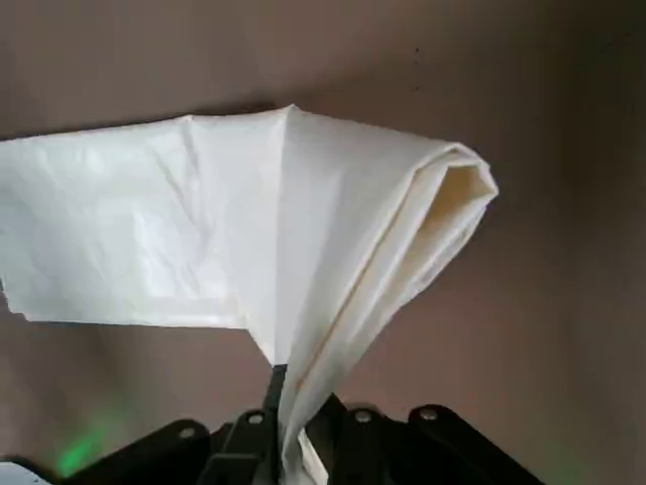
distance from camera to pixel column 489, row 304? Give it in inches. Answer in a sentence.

From the lens, pixel column 489, row 304 is about 15.0 inches away.

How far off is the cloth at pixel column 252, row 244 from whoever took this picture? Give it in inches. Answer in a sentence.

The cloth at pixel column 252, row 244 has a depth from the camera of 15.7 inches.

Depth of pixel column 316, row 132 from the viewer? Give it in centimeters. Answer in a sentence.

From where the picture was taken, pixel column 316, row 132 is about 19.4 centimeters away.

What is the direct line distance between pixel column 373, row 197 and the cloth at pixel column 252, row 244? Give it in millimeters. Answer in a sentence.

The Euclidean distance from pixel column 373, row 197 to the cloth at pixel column 252, row 244 measures 291 millimeters.

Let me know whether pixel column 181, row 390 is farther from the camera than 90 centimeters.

No.

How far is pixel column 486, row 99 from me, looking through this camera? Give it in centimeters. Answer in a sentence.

The range from the camera to pixel column 486, row 99 is 30.7 centimeters.

